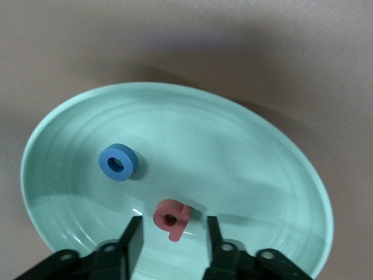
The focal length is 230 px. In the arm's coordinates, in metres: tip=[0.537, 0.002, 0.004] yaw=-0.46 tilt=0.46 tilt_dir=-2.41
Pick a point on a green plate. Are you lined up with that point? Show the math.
Green plate: pixel (280, 175)
Going straight down, the gripper lands at: (174, 228)
Error right in the image ~ 0.065 m
Error up in the image ~ 0.053 m
Image right, in the arm's axes = (cos(yaw), sin(yaw)) = (cos(-0.46), sin(-0.46)) = (0.896, -0.444)
Image up, in the arm's axes = (-sin(yaw), cos(yaw)) = (0.444, 0.896)
Move = error right * image right + error up * image up = 0.065 * (0.896, -0.444) + 0.053 * (0.444, 0.896) = (0.082, 0.019) m
Goal = tip + move = (0.537, 0.002) + (0.082, 0.019) = (0.619, 0.021) m
Length of the move = sqrt(0.082**2 + 0.019**2) = 0.084 m
Lined up (within 0.02 m)? 0.084 >= 0.02, so no
